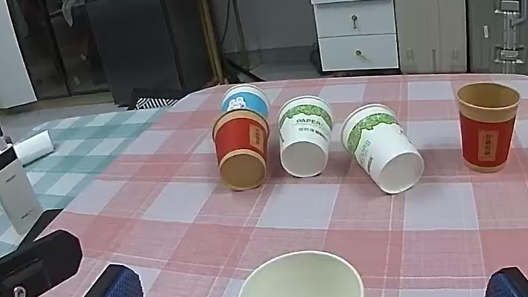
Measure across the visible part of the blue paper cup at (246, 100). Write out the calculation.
True size: about 6.5 cm
Edge pixels: (223, 97), (268, 103)
Size in the image = sqrt((268 - 223)^2 + (103 - 97)^2) = 45 px
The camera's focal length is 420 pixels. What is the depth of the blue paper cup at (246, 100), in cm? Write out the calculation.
Depth = focal length * true size / size in the image = 420 * 6.5 / 45 = 60.7 cm
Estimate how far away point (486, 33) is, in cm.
161.3
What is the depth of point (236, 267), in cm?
37.6
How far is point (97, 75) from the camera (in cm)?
231.4
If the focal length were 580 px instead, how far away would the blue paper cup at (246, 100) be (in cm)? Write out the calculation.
Depth = focal length * true size / size in the image = 580 * 6.5 / 45 = 83.8 cm
